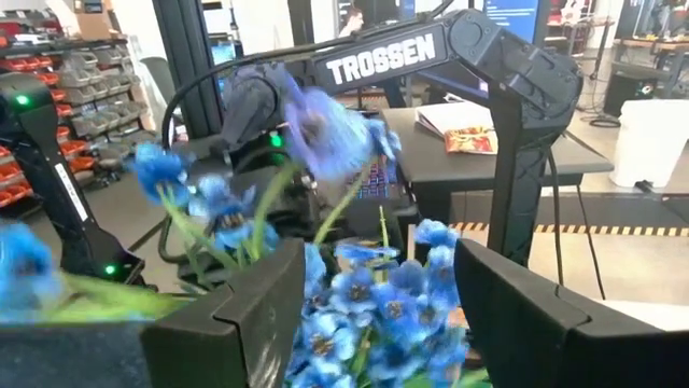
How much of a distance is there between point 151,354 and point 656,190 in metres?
3.48

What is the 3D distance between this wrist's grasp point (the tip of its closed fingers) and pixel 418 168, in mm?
699

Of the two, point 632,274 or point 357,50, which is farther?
point 632,274

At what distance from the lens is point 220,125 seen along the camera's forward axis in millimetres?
376

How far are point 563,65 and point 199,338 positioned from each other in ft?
1.14

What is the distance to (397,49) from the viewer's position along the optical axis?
0.30m

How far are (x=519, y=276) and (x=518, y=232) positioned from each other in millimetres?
342

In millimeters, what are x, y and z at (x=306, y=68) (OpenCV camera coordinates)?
(-37, -109, 297)

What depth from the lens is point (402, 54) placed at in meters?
0.30

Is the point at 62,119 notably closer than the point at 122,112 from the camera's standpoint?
Yes

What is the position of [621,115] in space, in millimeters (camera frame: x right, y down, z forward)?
(2122, -626, 2686)

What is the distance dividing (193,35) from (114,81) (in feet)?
12.51

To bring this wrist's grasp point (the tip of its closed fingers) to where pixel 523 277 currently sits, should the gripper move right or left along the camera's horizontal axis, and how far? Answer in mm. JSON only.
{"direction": "right", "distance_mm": 29}

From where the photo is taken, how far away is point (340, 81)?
0.31 metres

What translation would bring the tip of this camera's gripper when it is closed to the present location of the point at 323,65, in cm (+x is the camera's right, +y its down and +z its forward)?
(-3.3, -13.1, 19.0)

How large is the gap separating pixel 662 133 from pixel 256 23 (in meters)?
3.69

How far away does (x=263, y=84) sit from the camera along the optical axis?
285 millimetres

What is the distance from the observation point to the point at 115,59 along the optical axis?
133.02 inches

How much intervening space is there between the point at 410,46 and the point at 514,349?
0.28m

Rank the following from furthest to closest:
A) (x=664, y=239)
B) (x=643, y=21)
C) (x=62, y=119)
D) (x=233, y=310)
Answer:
(x=643, y=21)
(x=62, y=119)
(x=664, y=239)
(x=233, y=310)

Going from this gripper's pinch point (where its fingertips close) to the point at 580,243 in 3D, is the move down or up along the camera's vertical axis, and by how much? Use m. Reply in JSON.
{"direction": "down", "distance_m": 0.271}

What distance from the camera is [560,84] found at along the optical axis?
30.2 cm

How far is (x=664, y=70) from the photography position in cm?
365.7

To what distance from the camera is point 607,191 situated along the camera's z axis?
2670 mm

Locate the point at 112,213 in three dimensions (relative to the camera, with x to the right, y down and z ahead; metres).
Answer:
(-1.884, 0.141, 2.745)

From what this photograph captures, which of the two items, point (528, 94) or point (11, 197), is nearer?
point (528, 94)

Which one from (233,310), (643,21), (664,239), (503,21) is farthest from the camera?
(643,21)
